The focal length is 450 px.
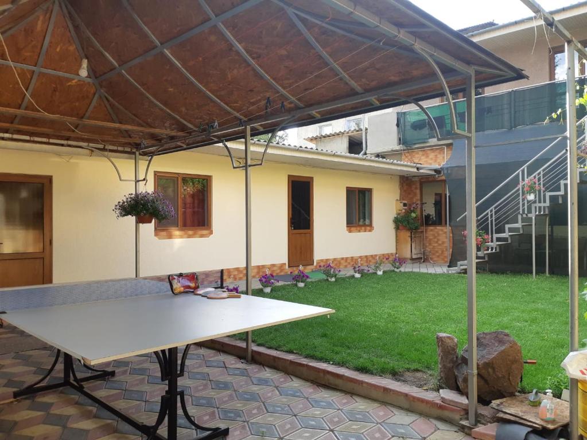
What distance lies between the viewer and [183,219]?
354 inches

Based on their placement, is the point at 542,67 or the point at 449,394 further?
the point at 542,67

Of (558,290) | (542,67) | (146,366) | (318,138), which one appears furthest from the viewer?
(318,138)

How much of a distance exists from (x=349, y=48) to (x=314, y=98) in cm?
90

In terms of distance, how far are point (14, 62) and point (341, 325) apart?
4412mm

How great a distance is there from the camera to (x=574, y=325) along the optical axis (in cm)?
292

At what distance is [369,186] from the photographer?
43.4 feet

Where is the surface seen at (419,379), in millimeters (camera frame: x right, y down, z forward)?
(1040, 1316, 3734)

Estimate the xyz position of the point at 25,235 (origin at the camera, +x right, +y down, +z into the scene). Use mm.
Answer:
(-4116, 234, 6965)

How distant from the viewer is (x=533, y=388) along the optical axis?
3.43m

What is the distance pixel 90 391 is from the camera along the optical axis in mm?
3855

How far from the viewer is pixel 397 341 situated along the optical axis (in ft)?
15.8

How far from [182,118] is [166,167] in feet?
12.4

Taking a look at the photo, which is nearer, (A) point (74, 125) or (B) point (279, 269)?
(A) point (74, 125)

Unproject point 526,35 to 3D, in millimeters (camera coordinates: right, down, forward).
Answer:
(6077, -4812, 11828)

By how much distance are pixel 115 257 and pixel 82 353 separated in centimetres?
608

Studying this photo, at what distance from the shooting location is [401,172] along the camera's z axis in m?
13.1

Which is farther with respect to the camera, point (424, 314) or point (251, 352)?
point (424, 314)

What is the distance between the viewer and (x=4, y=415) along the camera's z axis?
335 cm

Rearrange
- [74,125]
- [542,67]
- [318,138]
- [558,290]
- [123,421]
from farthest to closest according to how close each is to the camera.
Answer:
[318,138] → [542,67] → [558,290] → [74,125] → [123,421]

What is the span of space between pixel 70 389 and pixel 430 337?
358cm

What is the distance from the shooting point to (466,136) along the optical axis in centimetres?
316

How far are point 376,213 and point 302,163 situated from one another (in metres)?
3.79
